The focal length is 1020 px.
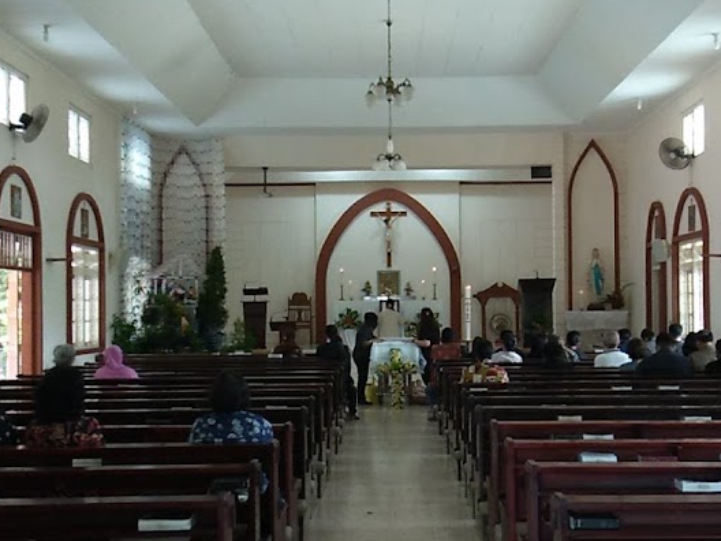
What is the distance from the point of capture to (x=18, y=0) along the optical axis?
388 inches

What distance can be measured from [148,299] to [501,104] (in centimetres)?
632

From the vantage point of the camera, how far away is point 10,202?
37.3 ft

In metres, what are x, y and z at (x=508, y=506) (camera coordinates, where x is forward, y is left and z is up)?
(4.39, -0.64, -1.02)

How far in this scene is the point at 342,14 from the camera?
42.2 ft

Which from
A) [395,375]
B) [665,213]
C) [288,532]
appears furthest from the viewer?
[665,213]

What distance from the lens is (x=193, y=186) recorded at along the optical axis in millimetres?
17474

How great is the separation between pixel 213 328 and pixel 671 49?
8154mm

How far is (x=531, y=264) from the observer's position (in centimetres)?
1874

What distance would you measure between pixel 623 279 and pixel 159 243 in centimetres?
791

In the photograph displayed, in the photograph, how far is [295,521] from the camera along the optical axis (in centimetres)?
535

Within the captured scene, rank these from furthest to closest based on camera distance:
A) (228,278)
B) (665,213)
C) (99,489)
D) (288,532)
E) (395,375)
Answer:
(228,278) → (665,213) → (395,375) → (288,532) → (99,489)

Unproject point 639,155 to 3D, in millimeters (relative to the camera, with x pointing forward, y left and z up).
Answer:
(16769, -4613, 1905)

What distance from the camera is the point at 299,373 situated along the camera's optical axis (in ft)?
31.4

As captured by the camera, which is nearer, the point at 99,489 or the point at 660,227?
the point at 99,489

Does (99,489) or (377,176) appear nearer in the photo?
(99,489)

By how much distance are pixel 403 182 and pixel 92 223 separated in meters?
6.54

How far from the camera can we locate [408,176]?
736 inches

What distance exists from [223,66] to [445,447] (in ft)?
27.0

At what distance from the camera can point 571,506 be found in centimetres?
288

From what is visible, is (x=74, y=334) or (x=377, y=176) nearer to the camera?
(x=74, y=334)

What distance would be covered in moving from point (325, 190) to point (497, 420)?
13.8 meters

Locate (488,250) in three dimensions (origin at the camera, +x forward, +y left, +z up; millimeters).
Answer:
(18813, -2360, 365)
